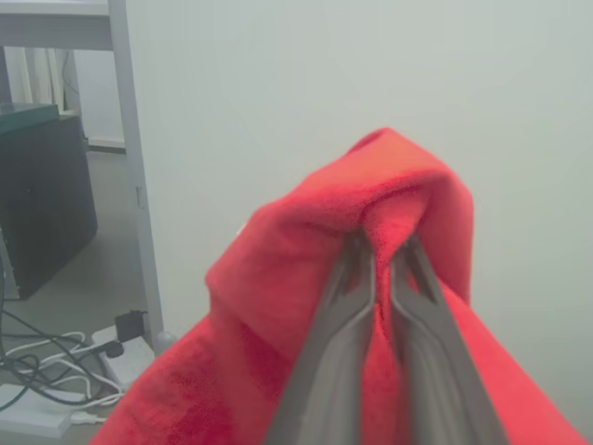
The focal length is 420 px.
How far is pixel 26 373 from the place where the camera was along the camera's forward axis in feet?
3.775

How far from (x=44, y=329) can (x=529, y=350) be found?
4.036 ft

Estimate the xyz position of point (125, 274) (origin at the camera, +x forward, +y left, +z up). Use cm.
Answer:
(154.1, 54.4, -16.2)

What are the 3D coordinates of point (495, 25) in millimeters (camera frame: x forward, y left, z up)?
(446, -228, 230)

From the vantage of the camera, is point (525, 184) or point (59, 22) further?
point (59, 22)

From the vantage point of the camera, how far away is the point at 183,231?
0.683 metres

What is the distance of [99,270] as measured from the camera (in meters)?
1.553

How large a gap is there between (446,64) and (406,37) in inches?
2.29

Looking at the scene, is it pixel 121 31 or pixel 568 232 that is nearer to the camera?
pixel 568 232

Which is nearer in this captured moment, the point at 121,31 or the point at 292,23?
the point at 292,23

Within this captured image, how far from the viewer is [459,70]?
478 millimetres

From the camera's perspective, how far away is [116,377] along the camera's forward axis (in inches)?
43.24

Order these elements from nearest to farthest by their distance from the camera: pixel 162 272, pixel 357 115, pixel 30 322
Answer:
pixel 357 115 → pixel 162 272 → pixel 30 322

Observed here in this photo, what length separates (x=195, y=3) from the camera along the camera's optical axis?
543mm

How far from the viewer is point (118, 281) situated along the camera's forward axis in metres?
1.505

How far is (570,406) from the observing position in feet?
1.972

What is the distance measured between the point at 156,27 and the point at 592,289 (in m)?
0.675

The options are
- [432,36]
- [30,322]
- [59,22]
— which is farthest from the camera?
[30,322]

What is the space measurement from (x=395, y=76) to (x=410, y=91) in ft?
0.084

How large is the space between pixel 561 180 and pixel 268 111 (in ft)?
1.282

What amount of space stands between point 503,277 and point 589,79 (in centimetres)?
28.3

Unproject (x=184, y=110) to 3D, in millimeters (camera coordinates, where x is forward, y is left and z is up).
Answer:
(605, 150, 153)

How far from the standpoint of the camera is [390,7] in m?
0.476
